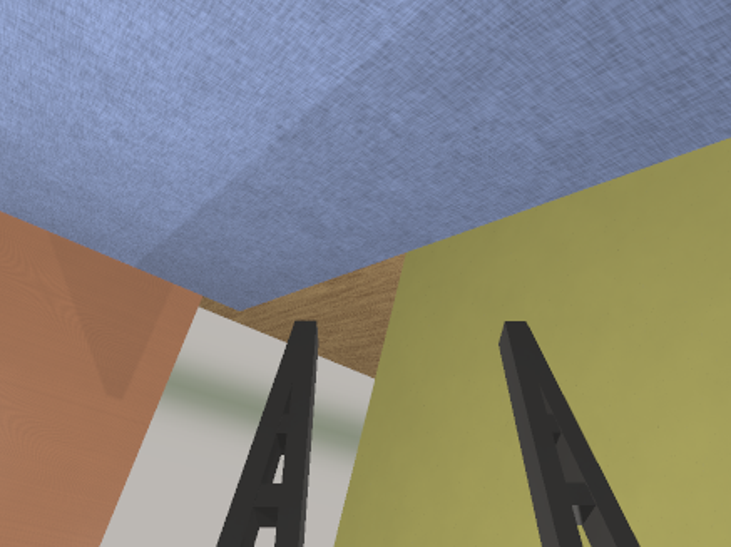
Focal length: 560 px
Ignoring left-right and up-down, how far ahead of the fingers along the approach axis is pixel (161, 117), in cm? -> 34 centimeters
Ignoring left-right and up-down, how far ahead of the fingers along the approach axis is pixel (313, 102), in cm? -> 29 centimeters
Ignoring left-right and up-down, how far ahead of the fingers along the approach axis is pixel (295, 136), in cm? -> 31 centimeters
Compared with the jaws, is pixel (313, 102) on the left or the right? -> left
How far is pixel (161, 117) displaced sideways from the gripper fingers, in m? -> 0.18 meters to the left
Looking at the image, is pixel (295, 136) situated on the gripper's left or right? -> left
